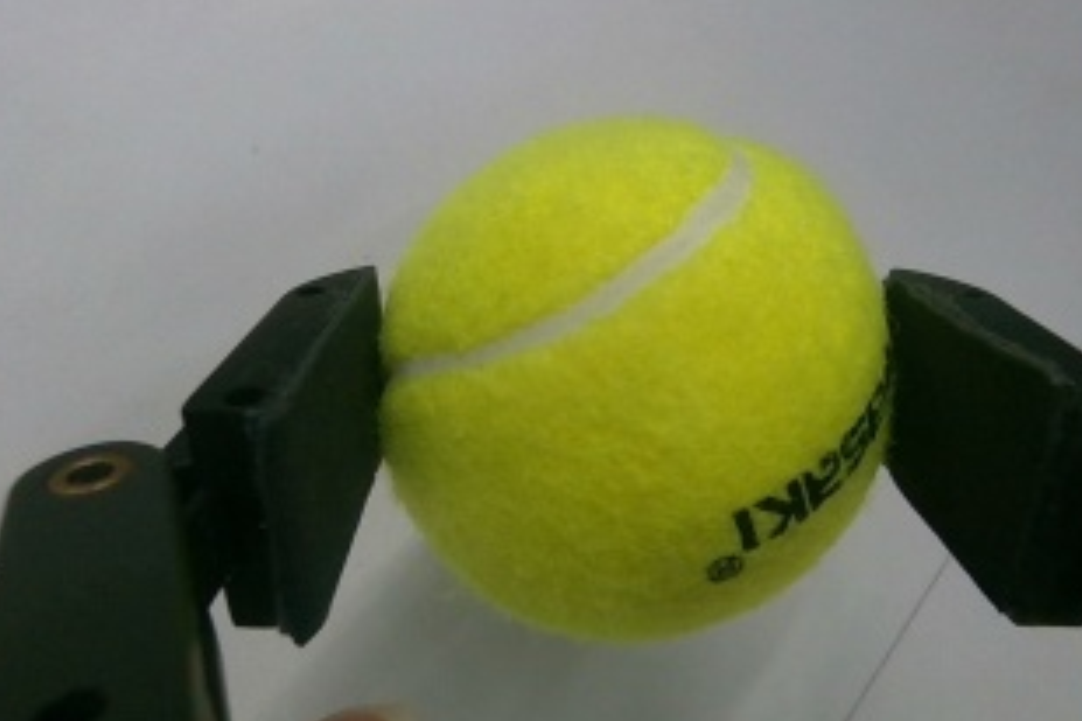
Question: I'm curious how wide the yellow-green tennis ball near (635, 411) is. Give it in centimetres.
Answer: Around 5.3 centimetres

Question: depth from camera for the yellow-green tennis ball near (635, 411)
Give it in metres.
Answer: Around 0.067 metres

